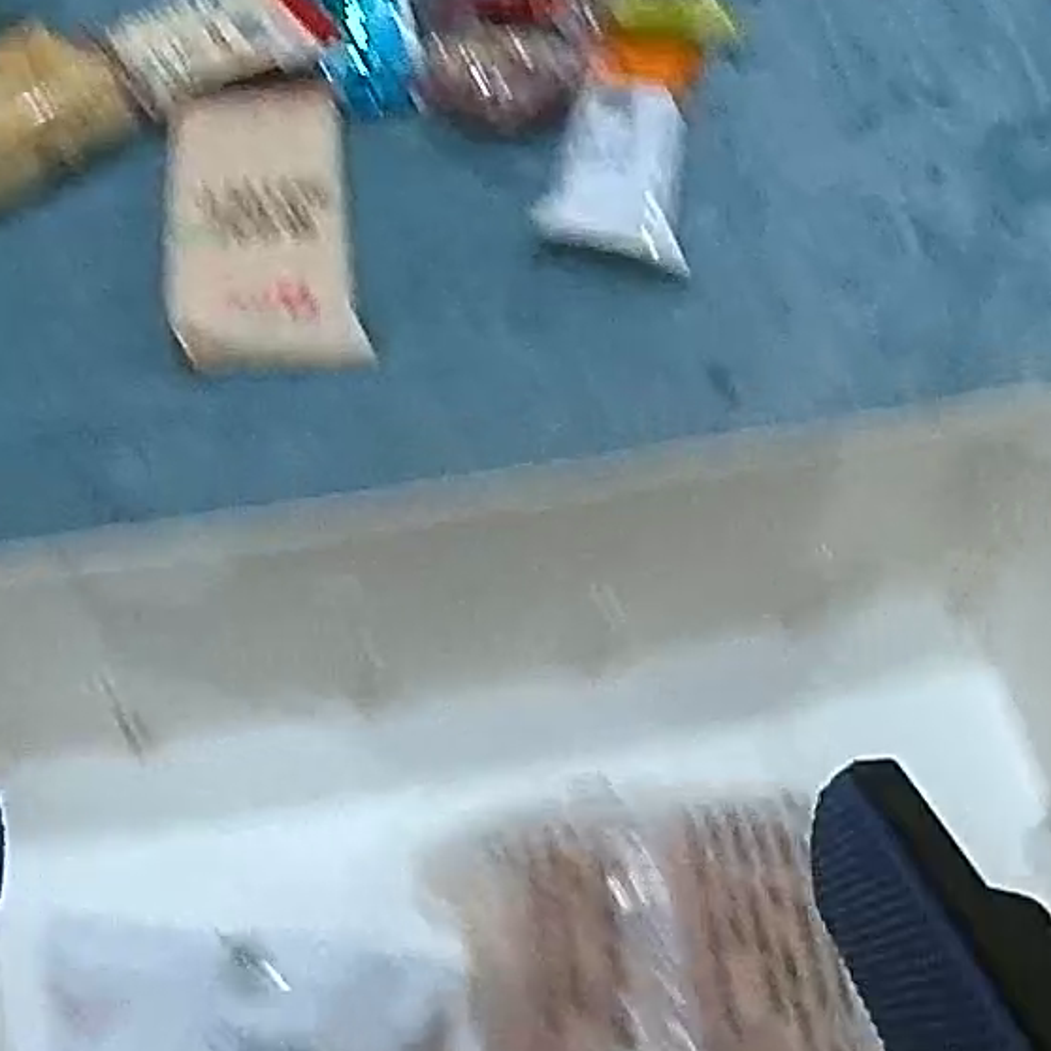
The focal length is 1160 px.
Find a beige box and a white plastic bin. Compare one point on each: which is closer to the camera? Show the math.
Beige box: pixel (262, 255), depth ≈ 36.0 cm
White plastic bin: pixel (404, 509), depth ≈ 23.6 cm
Comparison: 23.6 < 36.0
Closer to the camera: white plastic bin
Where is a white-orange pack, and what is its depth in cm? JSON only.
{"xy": [620, 151], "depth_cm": 38.7}
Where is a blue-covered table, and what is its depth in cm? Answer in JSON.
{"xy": [874, 245], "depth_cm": 39.3}
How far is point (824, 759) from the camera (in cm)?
28.5
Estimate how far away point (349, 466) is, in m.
0.333
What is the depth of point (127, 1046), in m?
0.195
